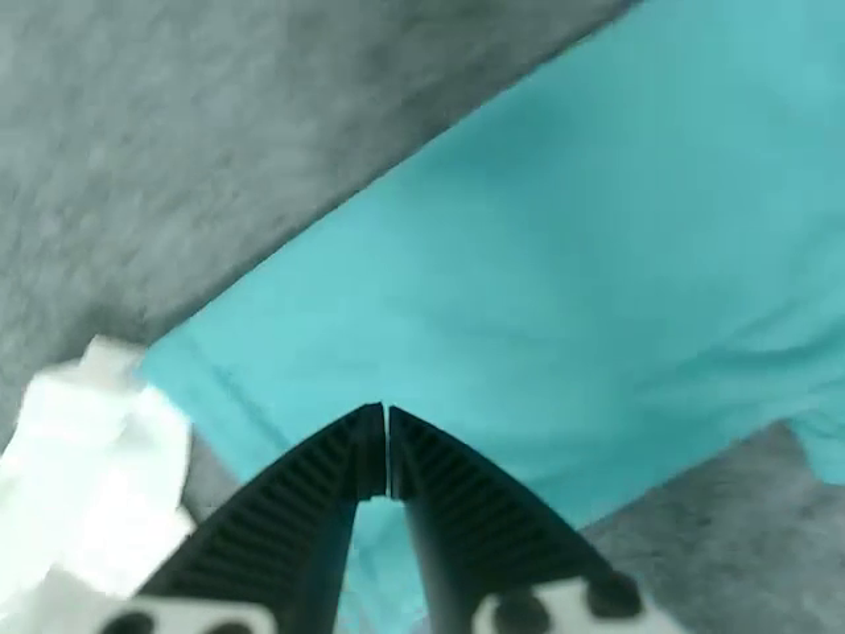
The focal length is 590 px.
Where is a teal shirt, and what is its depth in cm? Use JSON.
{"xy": [594, 239], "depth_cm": 21.0}
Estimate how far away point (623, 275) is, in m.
0.21
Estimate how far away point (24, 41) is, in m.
0.21
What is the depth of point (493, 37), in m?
0.20
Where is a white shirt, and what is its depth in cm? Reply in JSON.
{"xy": [81, 462], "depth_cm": 20.7}
